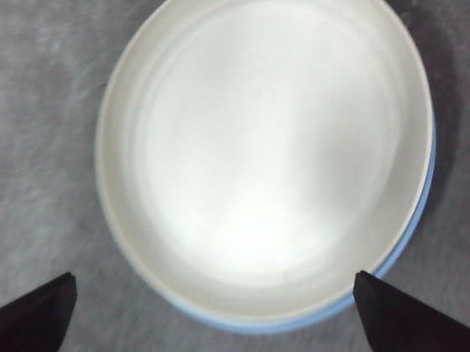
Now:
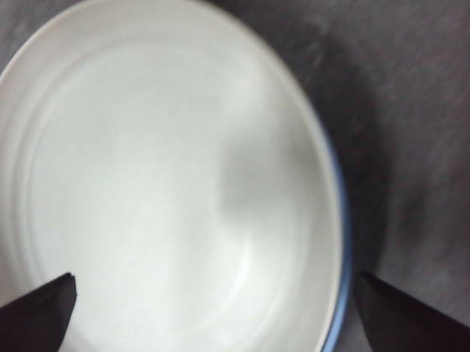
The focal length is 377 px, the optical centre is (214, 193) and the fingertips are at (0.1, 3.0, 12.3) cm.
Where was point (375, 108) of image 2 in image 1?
[453, 61]
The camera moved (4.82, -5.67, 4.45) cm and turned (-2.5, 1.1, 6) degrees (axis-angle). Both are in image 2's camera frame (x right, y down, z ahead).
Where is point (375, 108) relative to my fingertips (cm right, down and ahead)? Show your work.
Match in image 1: (453, 61)
Lens distortion: small
With the camera's turn undone = (453, 61) rotated by (2.5, -1.1, -6) degrees = (431, 20)
Shift in y = 20 - 108 = -88 px
Pixels from centre = 20 - 193 = -173 px
Depth = (focal length * move down - pixels from centre * move ahead) / shift = (377 * (-5.67) - (-173) * 4.45) / (-88) = (-2137.59 - (-769.85)) / (-88) = -1367.74 / (-88) = 15.5 cm
Right of the camera = (x - centre x) * depth / focal length = (375 - 214) * 15.5 / 377 = 6.6 cm
Down from the camera = (y - centre y) * depth / focal length = (108 - 193) * 15.5 / 377 = -3.5 cm
Offset = (right, down, depth) - fingertips = (6.6, -3.5, 15.5) - (0.1, 3.0, 12.3) = (6.5, -6.5, 3.2) cm
Between the fingers? no
